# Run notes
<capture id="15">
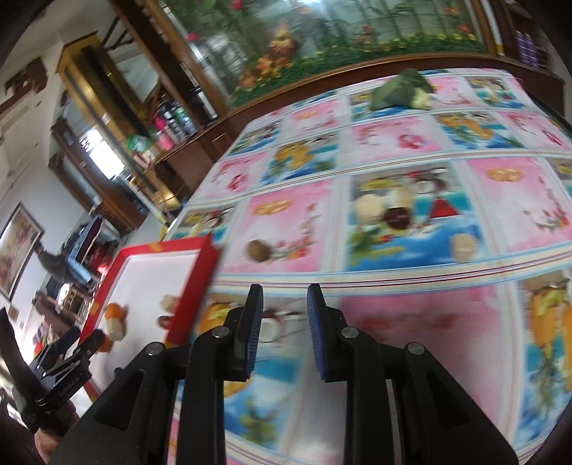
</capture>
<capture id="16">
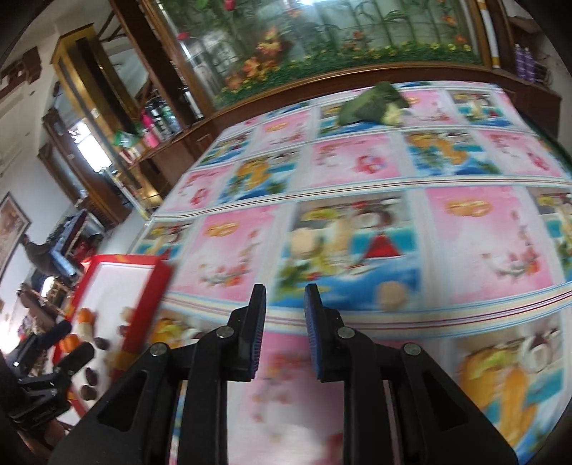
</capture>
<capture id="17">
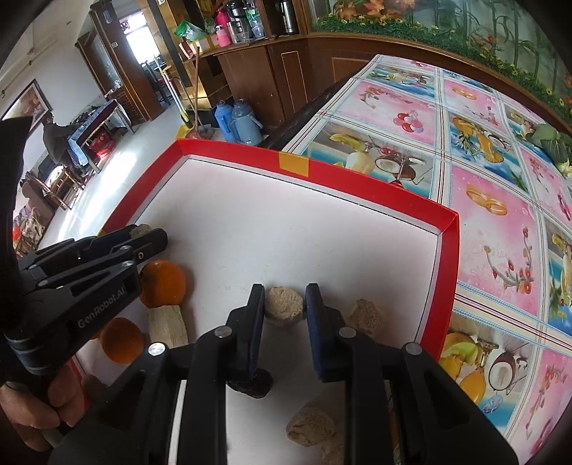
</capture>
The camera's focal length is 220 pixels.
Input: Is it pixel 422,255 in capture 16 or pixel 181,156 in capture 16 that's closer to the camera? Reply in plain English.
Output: Pixel 422,255 in capture 16 is nearer the lens.
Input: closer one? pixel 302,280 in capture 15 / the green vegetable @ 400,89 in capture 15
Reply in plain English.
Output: That would be pixel 302,280 in capture 15.
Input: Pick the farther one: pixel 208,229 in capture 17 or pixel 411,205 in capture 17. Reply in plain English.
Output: I think pixel 208,229 in capture 17.
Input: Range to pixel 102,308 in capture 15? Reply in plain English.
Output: About 0.287 meters from the camera.
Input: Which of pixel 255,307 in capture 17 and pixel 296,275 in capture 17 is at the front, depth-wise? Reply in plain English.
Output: Pretty sure it's pixel 255,307 in capture 17.
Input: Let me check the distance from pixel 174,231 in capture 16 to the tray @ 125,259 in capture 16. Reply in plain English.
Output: They're about 0.098 meters apart.
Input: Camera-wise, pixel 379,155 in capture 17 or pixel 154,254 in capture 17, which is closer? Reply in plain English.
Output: Going with pixel 154,254 in capture 17.
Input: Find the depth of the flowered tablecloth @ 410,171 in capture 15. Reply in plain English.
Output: Its depth is about 0.204 meters.
